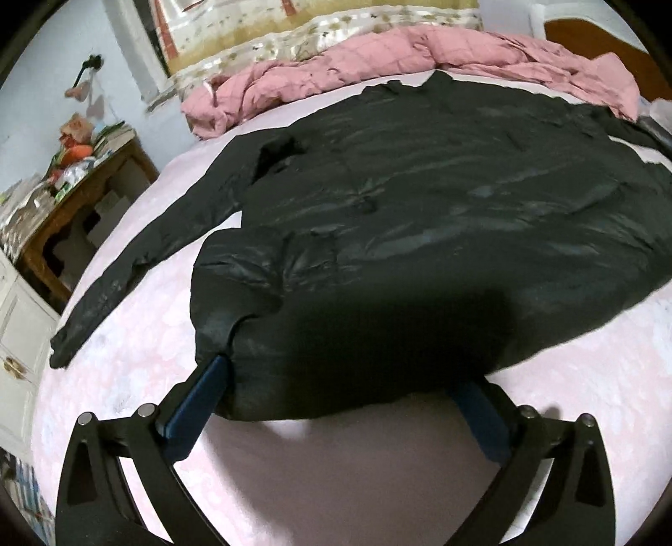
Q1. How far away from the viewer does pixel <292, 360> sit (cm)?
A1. 9.7

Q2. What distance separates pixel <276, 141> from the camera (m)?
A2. 0.270

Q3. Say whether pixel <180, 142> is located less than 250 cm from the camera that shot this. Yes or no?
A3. Yes.

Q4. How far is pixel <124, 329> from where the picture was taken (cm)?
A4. 19.5

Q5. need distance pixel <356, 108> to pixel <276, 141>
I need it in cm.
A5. 18.8

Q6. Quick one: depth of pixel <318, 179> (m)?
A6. 0.222

